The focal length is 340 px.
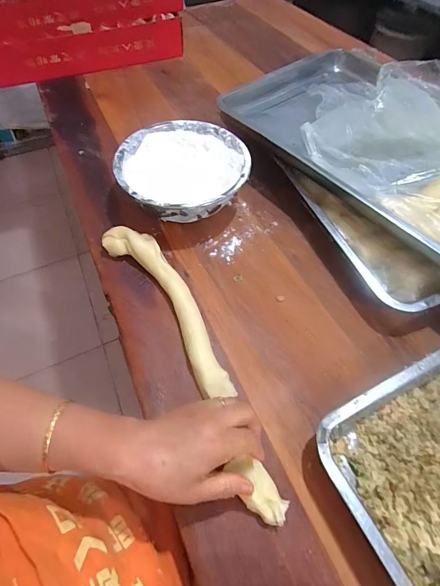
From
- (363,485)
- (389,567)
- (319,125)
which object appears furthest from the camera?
(319,125)

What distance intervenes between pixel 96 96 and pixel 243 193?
1.720ft

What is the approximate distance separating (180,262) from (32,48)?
0.748m

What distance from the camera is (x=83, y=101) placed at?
0.792 m

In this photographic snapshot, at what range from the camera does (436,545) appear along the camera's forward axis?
36.2 cm

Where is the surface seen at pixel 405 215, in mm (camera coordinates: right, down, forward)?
(252, -114, 477)

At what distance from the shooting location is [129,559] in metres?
0.373

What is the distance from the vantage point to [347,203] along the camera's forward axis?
21.24 inches

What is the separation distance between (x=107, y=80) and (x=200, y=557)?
98.5 centimetres

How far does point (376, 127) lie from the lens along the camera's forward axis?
1.862ft

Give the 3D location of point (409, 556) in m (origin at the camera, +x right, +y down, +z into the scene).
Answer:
(0.167, 0.229, 0.371)

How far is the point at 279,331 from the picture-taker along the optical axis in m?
0.490

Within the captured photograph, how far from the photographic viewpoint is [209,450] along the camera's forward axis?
1.113ft

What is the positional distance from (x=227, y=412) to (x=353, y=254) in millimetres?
295

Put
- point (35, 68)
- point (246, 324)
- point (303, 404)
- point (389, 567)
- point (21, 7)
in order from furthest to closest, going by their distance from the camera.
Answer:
point (35, 68) > point (21, 7) > point (246, 324) > point (303, 404) > point (389, 567)

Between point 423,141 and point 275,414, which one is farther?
point 423,141

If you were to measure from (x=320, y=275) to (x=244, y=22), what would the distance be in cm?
95.0

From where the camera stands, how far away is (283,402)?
1.457 ft

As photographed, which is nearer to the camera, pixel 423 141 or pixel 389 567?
pixel 389 567

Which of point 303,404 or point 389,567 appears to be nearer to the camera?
point 389,567

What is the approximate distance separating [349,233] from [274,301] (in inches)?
6.48

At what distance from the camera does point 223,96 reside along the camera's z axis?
2.143ft

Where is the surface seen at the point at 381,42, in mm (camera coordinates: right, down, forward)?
(826, -1302, 1619)
